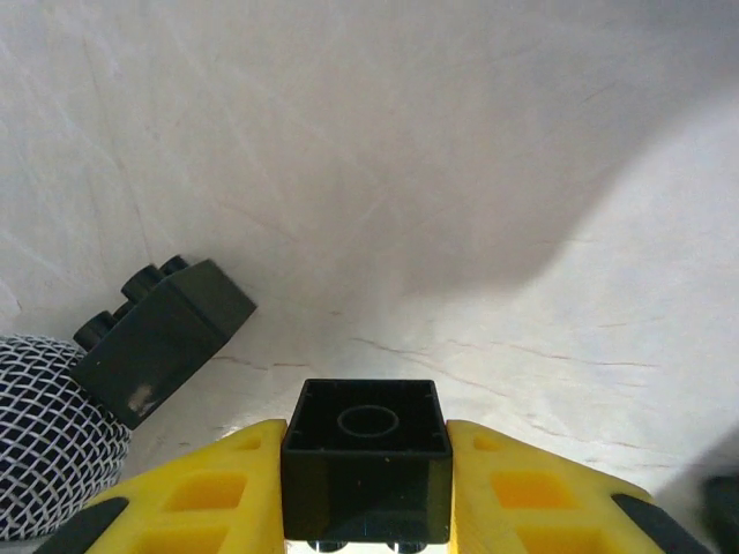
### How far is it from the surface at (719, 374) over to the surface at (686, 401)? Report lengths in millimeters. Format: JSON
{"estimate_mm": 12}

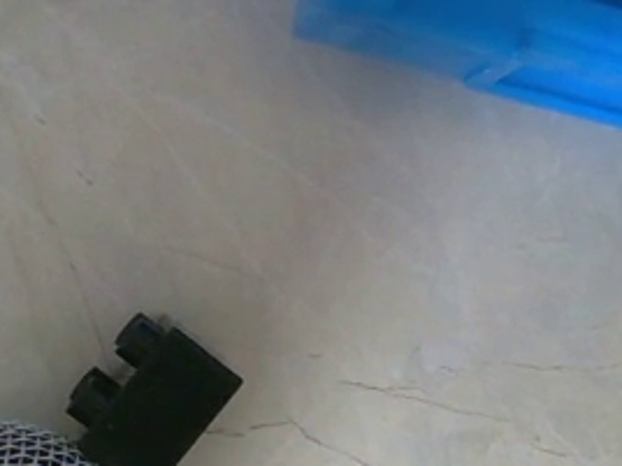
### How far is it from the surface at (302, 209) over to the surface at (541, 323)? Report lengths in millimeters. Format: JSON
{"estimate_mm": 71}

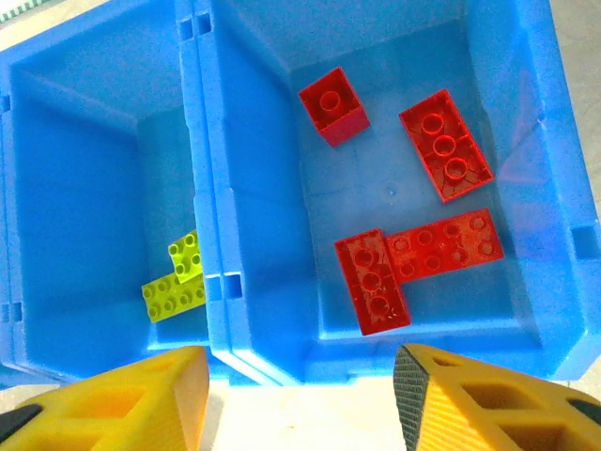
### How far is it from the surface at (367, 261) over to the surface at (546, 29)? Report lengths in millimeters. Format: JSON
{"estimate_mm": 151}

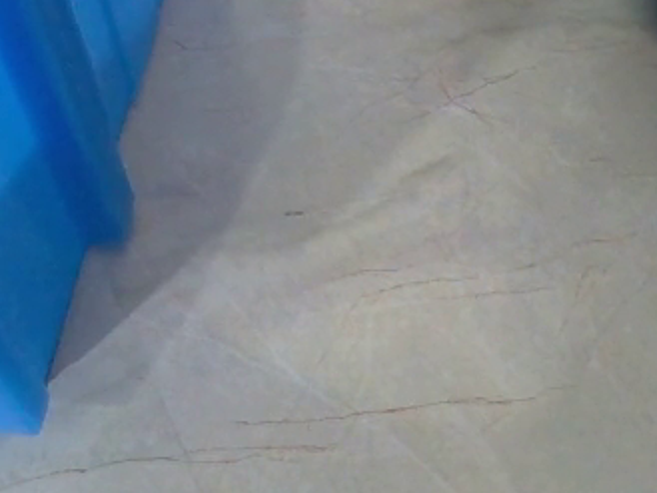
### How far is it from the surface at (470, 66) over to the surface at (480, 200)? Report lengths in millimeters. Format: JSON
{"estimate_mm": 51}

